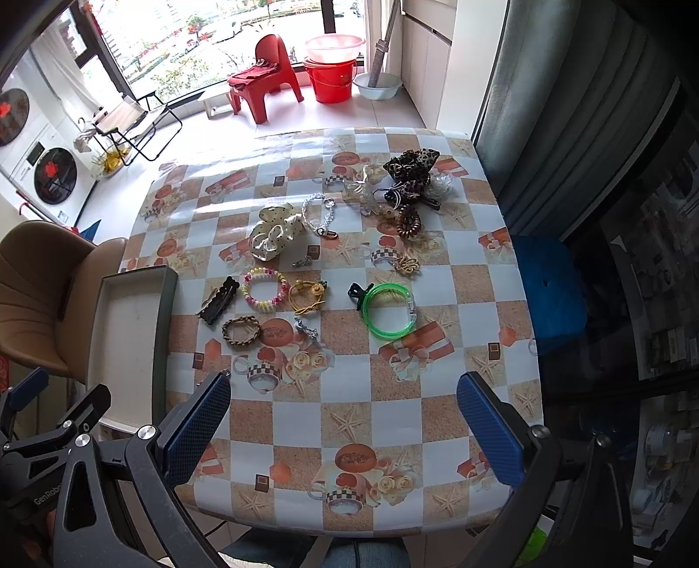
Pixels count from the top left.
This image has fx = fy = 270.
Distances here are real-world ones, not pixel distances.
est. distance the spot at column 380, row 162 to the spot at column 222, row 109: 74.6 inches
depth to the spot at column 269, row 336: 14.5 inches
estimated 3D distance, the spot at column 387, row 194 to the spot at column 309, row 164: 6.6 inches
